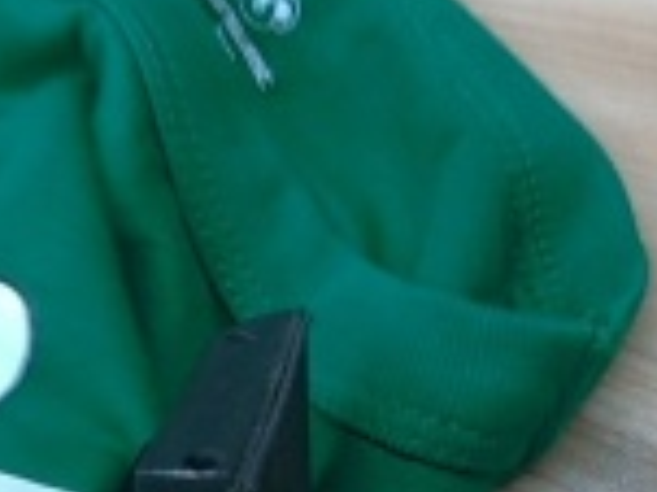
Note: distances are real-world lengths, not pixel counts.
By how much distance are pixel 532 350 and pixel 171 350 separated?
4.9 cm

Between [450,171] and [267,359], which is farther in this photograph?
[450,171]

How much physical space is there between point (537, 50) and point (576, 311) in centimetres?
5.9

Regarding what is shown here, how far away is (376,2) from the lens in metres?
0.170

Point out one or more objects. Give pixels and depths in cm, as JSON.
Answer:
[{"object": "collar", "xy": [258, 6], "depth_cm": 17.3}]

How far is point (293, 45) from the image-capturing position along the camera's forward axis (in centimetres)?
16.8

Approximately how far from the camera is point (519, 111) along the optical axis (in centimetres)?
14.3

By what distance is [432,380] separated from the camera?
108mm

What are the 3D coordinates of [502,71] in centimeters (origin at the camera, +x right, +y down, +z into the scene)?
(2.8, -2.8, 15.4)

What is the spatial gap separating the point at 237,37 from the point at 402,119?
3.7 centimetres

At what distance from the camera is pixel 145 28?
6.30 inches

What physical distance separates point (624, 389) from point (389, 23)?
0.076 meters

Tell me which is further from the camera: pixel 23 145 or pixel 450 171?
pixel 23 145

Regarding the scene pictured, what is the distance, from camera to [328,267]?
12.9 centimetres

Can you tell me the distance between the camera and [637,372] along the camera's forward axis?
126mm

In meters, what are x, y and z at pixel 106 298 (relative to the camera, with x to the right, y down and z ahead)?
(-0.030, 0.007, 0.132)

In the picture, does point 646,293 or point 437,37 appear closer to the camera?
point 646,293

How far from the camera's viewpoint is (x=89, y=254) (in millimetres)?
138
